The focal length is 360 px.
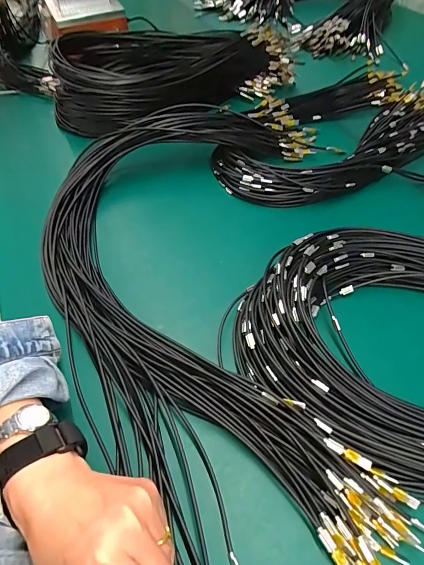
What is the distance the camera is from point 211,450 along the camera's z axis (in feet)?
1.106

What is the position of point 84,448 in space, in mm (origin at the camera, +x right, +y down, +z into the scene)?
(-100, 130, 279)

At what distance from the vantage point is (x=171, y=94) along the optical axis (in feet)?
2.124

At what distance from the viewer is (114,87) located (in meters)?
0.629

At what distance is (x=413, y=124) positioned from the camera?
650 mm

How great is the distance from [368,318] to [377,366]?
58 millimetres

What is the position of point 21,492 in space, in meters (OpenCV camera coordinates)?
(-0.126, 0.139, 0.235)

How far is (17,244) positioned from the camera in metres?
1.106

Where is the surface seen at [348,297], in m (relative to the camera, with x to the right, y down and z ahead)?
(0.168, 0.018, 0.439)

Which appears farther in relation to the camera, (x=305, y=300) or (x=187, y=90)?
(x=187, y=90)

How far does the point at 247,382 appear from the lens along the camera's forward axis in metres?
0.342

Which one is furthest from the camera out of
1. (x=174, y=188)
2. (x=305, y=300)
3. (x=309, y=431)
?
(x=174, y=188)

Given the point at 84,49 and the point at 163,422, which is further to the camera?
the point at 84,49

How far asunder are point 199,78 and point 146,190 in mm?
262

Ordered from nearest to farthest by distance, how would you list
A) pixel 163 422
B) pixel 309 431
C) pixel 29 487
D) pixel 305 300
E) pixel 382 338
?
pixel 29 487 < pixel 309 431 < pixel 163 422 < pixel 305 300 < pixel 382 338

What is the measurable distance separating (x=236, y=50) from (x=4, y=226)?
2.637 feet

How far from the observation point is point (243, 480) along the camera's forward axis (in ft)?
1.051

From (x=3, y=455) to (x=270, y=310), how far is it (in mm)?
268

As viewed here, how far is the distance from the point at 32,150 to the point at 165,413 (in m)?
0.730

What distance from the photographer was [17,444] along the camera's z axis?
259 millimetres

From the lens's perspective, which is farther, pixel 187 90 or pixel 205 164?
pixel 187 90

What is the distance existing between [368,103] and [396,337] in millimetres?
506

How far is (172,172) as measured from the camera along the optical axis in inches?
23.99
